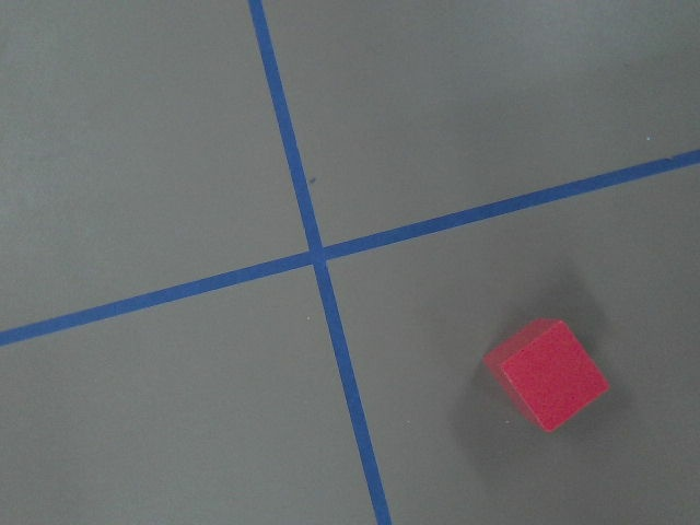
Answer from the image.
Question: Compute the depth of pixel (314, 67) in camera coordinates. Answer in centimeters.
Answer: ~38.5 cm.

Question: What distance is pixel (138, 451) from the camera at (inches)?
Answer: ~14.3 in.

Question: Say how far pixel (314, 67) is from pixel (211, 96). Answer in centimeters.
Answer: ~8.1 cm.

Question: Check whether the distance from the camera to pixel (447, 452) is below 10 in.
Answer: No.

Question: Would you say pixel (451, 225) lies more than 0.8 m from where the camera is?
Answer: No.

